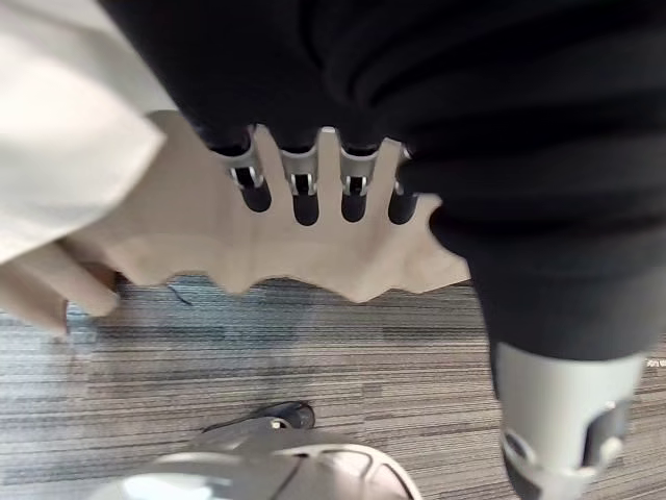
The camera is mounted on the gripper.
> How far off is pixel (85, 76) from whoever took this picture?
Maybe 15.1 cm.
> Let me know the depth of pixel (258, 338).
Around 52.7 cm.
> Please tell me the depth of pixel (172, 419) as seen from the camera.
I'd say 47.0 cm.
> Given pixel (222, 85) and pixel (184, 313), return the one farther from the camera.
Probably pixel (184, 313).
> How much distance separates the camera from pixel (439, 395)?
58.3 cm, roughly.
> If I drew a straight line from pixel (172, 419) to pixel (439, 395), how long would it be?
About 45.1 cm apart.
> Tell me the distance from the viewpoint to pixel (257, 343).
52.5 cm.
